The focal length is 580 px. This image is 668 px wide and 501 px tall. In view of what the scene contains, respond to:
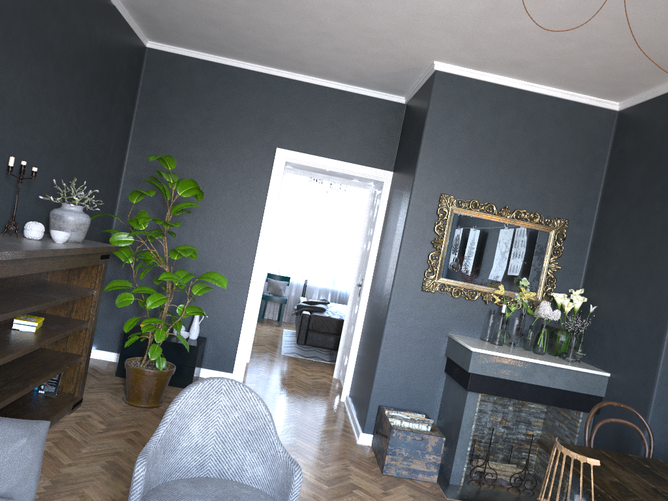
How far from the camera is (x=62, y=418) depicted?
12.6 ft

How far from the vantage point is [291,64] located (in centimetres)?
521

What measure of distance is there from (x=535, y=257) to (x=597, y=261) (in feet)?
1.49

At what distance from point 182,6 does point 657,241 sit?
147 inches

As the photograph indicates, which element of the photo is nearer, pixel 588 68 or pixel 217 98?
pixel 588 68

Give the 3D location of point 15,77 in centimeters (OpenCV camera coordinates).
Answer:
(-176, -101, 320)

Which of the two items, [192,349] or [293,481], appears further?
[192,349]

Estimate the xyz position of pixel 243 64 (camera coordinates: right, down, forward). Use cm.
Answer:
(-85, -184, 544)

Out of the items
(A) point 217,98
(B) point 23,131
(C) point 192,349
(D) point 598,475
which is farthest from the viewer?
(A) point 217,98

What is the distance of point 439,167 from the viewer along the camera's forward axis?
448 centimetres

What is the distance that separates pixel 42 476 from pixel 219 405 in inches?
49.6

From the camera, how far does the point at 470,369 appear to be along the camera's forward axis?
3937 mm

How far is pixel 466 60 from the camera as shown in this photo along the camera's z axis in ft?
14.0

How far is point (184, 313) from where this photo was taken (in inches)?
174

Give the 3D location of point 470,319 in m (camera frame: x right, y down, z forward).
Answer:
(1.07, 0.47, 4.54)

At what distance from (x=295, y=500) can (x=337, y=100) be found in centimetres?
409

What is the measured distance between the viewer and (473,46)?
13.1 ft

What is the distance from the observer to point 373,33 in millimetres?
4103

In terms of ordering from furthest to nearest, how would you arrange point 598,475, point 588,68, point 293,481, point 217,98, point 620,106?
point 217,98 → point 620,106 → point 588,68 → point 598,475 → point 293,481

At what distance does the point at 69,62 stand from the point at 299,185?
6.33m

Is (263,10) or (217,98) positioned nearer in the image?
(263,10)

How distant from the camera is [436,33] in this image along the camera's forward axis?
3884mm

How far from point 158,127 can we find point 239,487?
394 centimetres
